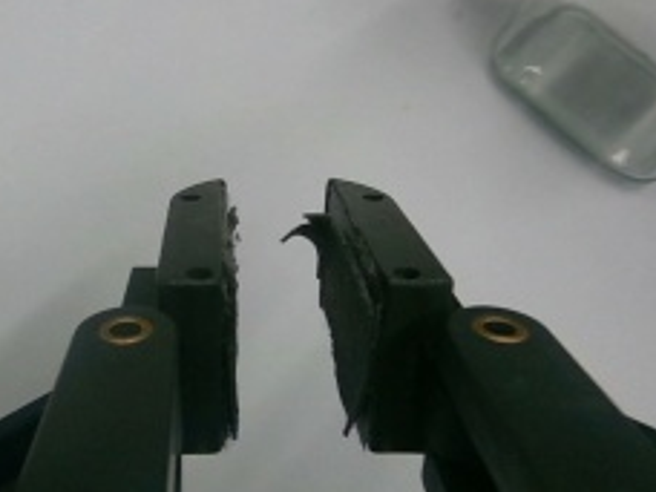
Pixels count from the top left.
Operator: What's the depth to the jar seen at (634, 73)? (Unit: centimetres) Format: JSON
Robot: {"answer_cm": 20.0}
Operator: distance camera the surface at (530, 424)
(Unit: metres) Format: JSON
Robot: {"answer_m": 0.064}
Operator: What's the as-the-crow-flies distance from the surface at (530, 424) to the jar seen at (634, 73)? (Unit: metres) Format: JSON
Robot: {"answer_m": 0.167}
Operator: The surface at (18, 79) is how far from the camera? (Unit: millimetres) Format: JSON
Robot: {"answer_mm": 170}
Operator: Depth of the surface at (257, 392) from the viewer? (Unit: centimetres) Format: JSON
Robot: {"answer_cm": 14.8}
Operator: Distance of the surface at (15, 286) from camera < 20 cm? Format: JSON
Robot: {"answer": true}
